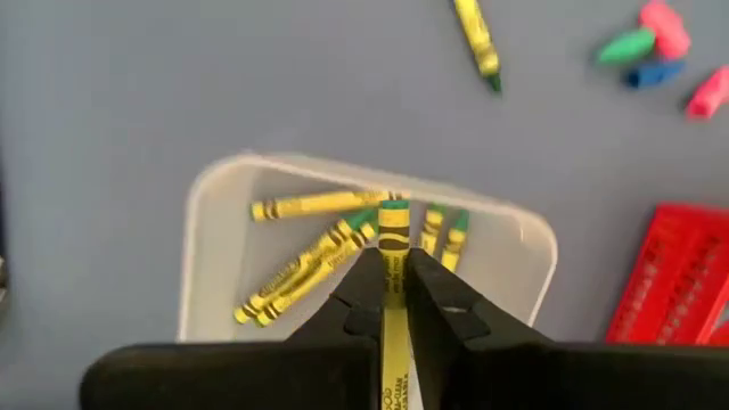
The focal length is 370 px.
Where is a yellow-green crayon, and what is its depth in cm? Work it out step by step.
Pixel: (337, 234)
Endpoints: (237, 320), (367, 210)
Apparent size = sqrt((367 - 237)**2 + (320 - 210)**2) = 170 px
True size ~ 9.0 cm
Depth = focal length * true size / apparent size = 370 * 9.0 / 170 = 19.6 cm
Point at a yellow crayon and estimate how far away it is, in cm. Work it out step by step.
Pixel: (345, 199)
Endpoints: (252, 211), (403, 193)
Apparent size = sqrt((403 - 252)**2 + (211 - 193)**2) = 152 px
True size ~ 7.2 cm
Depth = focal length * true size / apparent size = 370 * 7.2 / 152 = 17.5 cm
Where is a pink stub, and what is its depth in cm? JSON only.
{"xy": [712, 92], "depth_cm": 17.3}
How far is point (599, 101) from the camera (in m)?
0.179
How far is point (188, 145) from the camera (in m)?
0.173
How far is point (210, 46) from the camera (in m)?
0.161
